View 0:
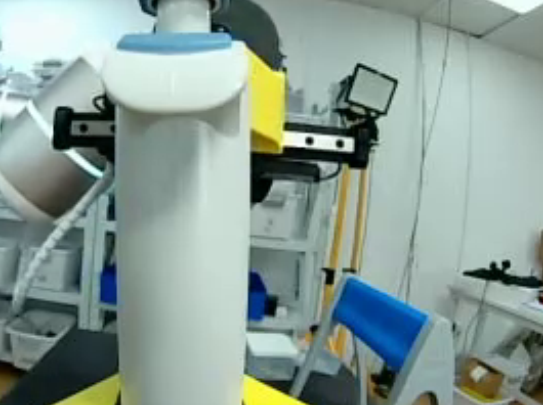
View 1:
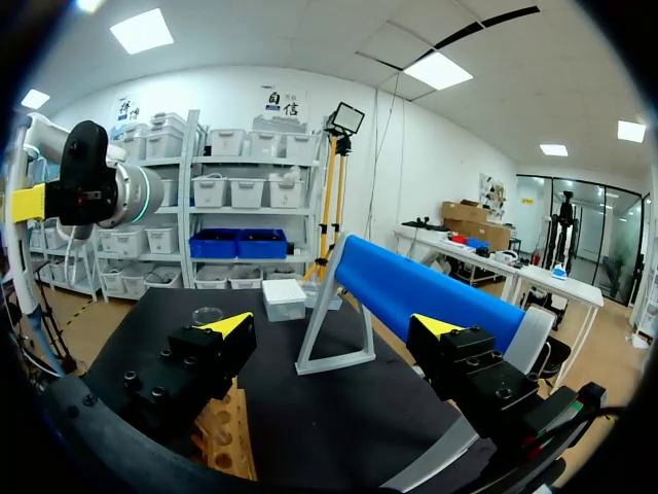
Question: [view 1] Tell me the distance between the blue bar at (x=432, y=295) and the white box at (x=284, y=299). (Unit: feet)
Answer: ~1.4 feet

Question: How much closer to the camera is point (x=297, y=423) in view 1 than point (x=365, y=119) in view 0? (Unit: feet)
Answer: 6.6 feet

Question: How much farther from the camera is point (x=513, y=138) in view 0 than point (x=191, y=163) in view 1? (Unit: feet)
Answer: 5.4 feet

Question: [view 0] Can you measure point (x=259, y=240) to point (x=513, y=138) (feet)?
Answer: ~7.7 feet

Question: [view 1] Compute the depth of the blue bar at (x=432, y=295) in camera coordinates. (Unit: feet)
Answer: ~0.5 feet

